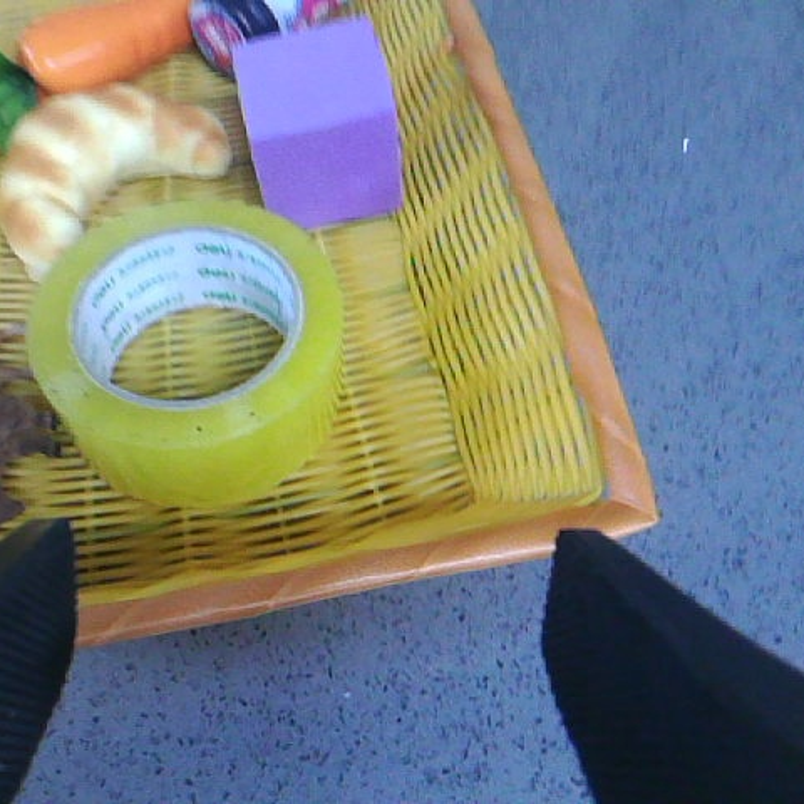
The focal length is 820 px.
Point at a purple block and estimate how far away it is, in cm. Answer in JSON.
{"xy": [320, 123], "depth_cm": 32.0}
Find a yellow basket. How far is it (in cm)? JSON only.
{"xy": [521, 335], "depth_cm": 29.1}
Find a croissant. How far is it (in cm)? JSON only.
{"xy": [94, 149], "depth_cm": 35.3}
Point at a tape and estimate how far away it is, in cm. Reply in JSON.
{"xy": [190, 347], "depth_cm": 33.5}
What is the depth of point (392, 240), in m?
0.367
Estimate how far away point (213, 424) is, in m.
0.263
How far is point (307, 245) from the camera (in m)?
0.304
